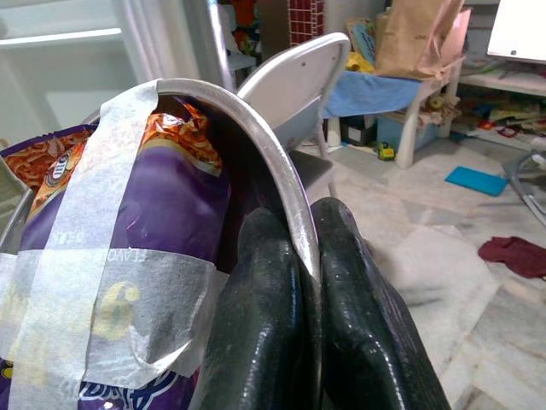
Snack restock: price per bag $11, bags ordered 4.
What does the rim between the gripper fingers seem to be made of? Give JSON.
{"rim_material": "metal"}
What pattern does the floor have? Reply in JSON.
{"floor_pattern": "marble-like veining"}
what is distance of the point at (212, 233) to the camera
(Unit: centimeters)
About 10.9 cm
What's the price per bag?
$11
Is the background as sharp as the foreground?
No, the background looks a little softer and grainier than the foreground.
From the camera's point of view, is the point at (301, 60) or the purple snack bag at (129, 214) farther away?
The point at (301, 60)
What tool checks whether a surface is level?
A spirit level
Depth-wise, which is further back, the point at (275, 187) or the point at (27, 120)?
The point at (27, 120)
